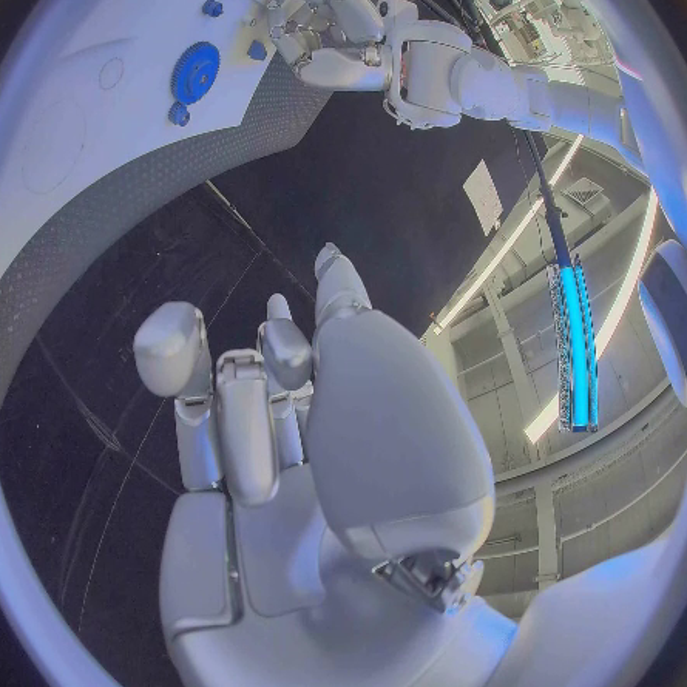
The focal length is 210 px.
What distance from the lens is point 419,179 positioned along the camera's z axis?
88.8 centimetres

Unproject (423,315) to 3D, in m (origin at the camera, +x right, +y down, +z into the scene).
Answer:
(0.499, -0.136, 1.232)

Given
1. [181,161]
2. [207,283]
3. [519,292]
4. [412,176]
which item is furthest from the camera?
[519,292]

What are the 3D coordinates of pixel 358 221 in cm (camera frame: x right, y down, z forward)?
(7.7, -48.0, 95.3)

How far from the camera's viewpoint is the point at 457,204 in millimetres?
956

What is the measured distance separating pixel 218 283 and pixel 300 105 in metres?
0.620

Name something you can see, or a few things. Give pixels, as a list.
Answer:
- blue disc (198, 70)

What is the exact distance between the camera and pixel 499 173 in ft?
2.899

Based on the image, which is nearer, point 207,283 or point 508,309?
point 207,283

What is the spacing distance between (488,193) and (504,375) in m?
2.159

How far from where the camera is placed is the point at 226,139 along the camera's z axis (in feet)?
0.874

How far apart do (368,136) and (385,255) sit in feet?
1.605

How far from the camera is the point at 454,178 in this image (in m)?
0.893

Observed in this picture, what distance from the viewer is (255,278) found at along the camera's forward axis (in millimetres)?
886

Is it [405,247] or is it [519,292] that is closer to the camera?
[405,247]

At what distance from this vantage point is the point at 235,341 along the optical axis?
0.750 m

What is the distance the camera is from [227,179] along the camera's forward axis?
2.523 ft

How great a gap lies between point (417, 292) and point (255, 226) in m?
0.926
